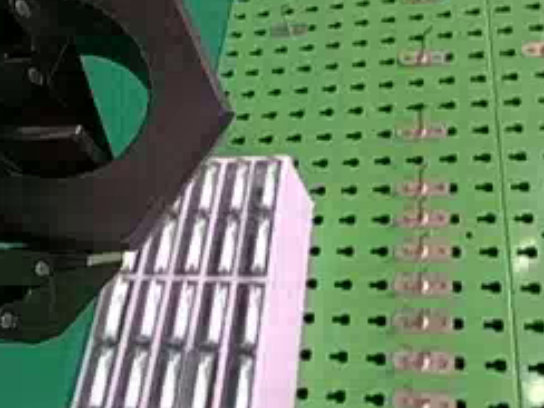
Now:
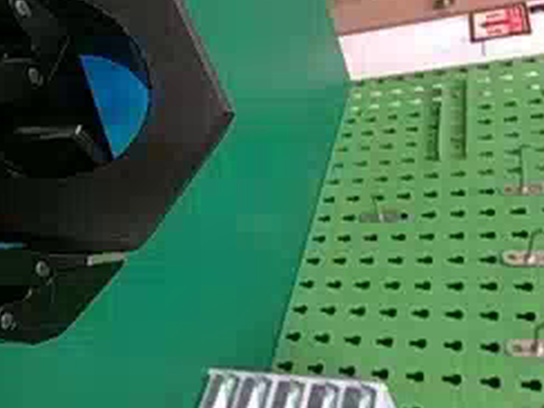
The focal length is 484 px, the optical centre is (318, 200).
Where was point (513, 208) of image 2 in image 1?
[412, 15]
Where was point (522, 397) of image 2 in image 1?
[408, 169]
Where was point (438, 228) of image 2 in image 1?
[343, 37]
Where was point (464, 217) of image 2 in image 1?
[367, 26]
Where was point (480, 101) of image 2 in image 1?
out of view
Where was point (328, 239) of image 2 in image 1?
[241, 54]
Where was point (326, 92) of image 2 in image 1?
out of view
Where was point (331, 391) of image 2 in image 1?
[244, 164]
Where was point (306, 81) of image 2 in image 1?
out of view
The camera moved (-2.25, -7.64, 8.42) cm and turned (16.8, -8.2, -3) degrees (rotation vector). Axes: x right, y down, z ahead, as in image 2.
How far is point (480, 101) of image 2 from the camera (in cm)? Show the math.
In image 1: out of view, so can't triangulate
Depth: about 103.0 cm
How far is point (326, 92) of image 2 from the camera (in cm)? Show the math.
In image 1: out of view, so can't triangulate
Depth: about 104.7 cm
